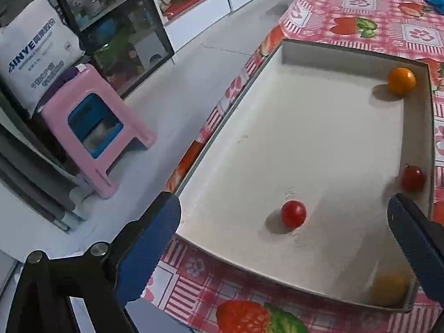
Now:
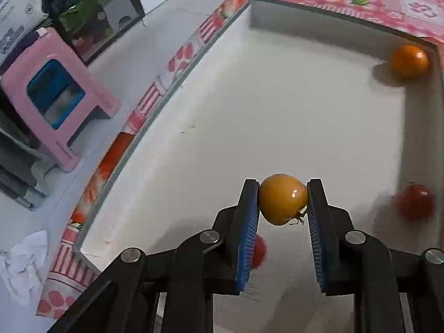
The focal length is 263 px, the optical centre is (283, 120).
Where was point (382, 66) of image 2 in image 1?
[386, 86]
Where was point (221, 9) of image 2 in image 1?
[259, 49]
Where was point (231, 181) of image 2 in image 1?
[278, 172]
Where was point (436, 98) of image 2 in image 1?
[426, 106]
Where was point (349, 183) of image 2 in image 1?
[363, 169]
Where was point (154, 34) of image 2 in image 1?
[183, 71]
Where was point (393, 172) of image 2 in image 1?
[396, 161]
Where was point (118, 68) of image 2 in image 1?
[152, 103]
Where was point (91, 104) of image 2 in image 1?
[129, 136]
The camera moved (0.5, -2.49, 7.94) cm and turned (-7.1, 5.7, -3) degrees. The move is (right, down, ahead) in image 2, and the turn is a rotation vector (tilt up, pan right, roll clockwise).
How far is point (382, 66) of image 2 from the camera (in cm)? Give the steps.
In image 1: (386, 86)
Lens distortion: too large to triangulate
Estimated depth: about 25.4 cm
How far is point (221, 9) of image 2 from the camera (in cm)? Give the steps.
In image 1: (259, 49)
Lens distortion: too large to triangulate
Estimated depth: about 26.4 cm
